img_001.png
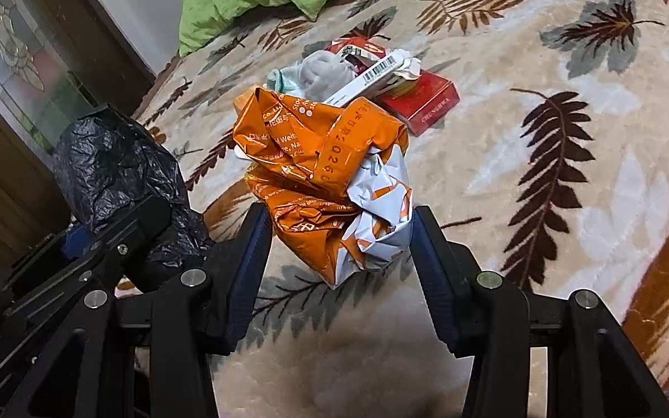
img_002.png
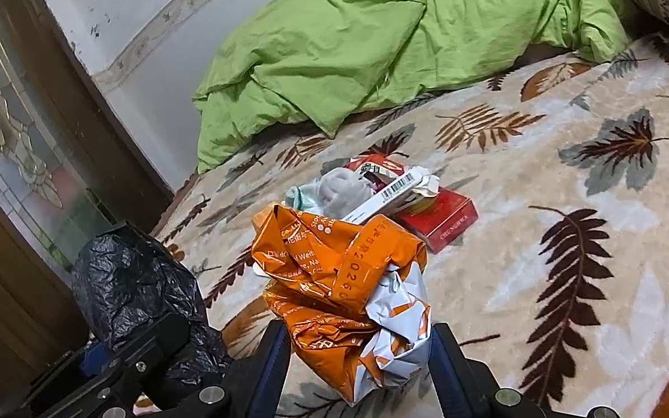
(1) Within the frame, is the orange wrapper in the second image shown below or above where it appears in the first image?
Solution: below
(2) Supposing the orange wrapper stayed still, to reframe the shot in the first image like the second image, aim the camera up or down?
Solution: up
